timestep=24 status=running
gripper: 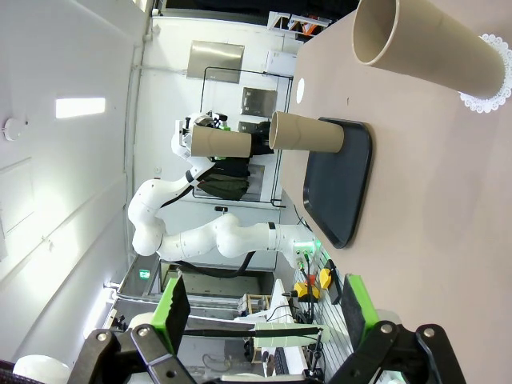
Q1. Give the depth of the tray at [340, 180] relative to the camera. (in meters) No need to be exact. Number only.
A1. 0.6

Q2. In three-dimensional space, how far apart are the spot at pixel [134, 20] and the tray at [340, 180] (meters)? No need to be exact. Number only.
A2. 4.1

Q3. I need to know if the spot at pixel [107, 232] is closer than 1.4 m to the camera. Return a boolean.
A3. false

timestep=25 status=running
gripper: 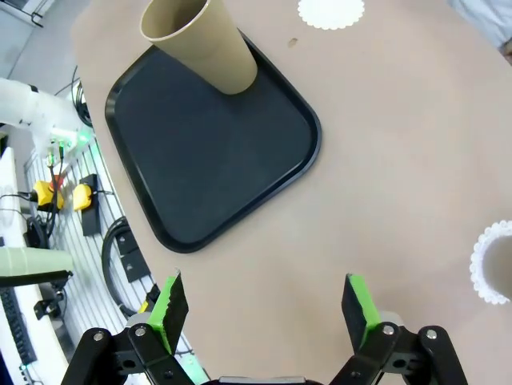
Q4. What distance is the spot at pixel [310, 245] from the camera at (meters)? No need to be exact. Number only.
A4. 0.3

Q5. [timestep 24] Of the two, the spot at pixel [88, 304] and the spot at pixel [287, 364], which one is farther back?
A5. spot at pixel [88, 304]

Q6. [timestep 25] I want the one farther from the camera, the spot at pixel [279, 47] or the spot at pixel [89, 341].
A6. spot at pixel [279, 47]

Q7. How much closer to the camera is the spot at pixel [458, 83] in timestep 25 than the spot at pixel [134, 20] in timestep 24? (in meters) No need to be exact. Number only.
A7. 3.0

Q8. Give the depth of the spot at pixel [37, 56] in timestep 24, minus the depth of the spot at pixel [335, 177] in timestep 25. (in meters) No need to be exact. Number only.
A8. 1.2

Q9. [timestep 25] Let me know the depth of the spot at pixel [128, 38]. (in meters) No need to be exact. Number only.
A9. 0.5

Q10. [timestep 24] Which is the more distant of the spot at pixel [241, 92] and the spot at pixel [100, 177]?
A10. spot at pixel [241, 92]

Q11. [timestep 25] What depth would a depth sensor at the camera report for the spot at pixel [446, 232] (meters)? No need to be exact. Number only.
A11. 0.3

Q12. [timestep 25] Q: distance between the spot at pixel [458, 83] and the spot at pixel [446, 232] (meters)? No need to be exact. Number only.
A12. 0.2

